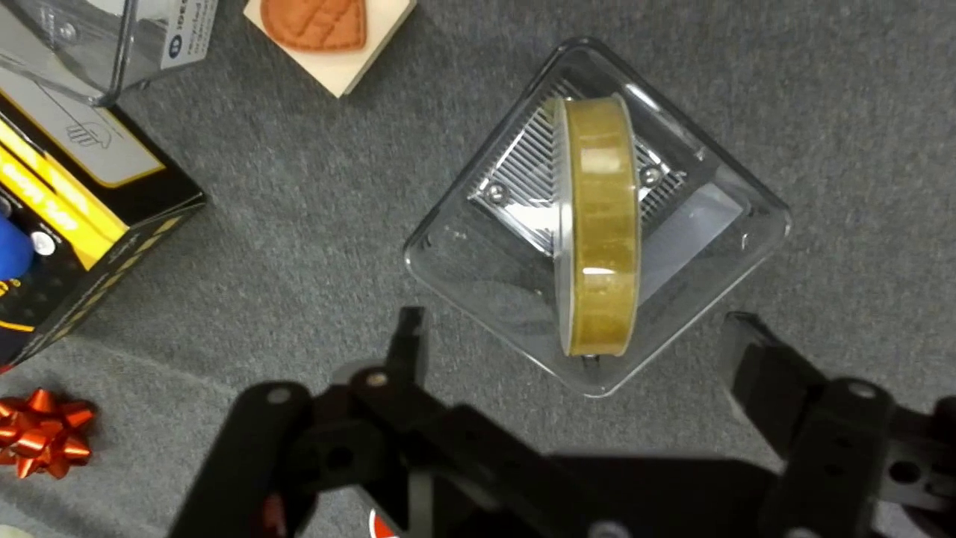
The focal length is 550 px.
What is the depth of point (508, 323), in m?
0.29
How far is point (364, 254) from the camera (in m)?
0.29
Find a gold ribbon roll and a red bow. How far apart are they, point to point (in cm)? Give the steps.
Gold ribbon roll: at (603, 224), depth ~ 15.8 cm
Red bow: at (45, 434), depth ~ 33.6 cm
Gap across the image ~ 32.2 cm
Depth gap = 33.6 - 15.8 = 17.8 cm
Straight-line distance = sqrt(gap across the image**2 + depth gap**2) = sqrt(32.2**2 + 17.8**2) = 36.8 cm
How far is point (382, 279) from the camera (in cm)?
29.7
